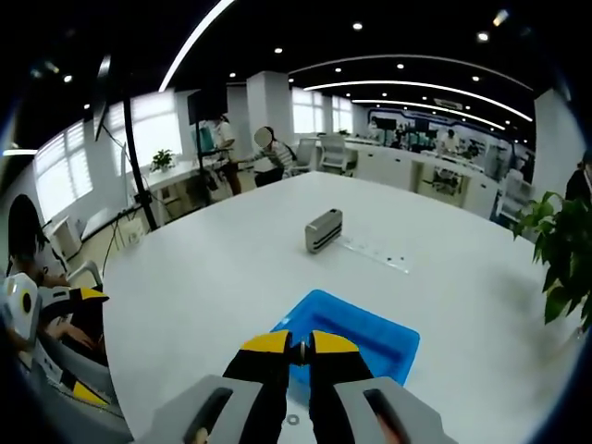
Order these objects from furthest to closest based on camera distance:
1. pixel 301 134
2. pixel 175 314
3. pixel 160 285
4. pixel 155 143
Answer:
pixel 301 134, pixel 155 143, pixel 160 285, pixel 175 314

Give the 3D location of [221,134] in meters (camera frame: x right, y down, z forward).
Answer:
(-0.959, -1.273, 2.069)

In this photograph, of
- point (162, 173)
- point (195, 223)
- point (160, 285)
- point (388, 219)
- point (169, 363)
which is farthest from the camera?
point (162, 173)

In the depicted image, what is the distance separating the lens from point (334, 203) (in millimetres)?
686

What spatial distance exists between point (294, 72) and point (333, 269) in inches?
190.47

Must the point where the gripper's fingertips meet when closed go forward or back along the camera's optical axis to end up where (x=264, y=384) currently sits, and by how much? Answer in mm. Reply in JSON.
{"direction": "back", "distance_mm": 73}

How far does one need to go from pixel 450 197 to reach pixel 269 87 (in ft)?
14.059

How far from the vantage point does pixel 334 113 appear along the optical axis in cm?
563.8

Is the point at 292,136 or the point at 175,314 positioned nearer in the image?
the point at 175,314

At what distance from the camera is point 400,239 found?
0.465m

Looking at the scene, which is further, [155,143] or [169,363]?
[155,143]

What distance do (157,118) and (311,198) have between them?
4.178 meters

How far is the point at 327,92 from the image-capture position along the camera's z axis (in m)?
5.074

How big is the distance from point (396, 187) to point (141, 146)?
15.012 feet

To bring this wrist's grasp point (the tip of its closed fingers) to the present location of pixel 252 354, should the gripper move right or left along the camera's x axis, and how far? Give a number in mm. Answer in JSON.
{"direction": "left", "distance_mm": 24}

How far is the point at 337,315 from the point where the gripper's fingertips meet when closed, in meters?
0.154

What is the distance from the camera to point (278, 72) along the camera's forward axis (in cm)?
303.8

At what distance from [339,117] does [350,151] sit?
431.8 centimetres

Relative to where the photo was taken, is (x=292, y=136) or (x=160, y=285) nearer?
(x=160, y=285)

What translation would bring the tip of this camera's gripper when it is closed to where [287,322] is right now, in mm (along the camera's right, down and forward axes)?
(-18, 46, 104)

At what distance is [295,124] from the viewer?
5021 millimetres

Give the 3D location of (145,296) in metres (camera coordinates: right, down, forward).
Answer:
(-0.331, 0.130, 0.314)

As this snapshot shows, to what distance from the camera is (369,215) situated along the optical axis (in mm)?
583

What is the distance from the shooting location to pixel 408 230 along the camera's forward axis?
0.498 metres

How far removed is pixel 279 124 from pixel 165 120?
2.535m

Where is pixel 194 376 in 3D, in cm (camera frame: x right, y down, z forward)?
(-14.5, 19.5, 19.3)

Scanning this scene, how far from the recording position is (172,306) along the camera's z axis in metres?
0.300
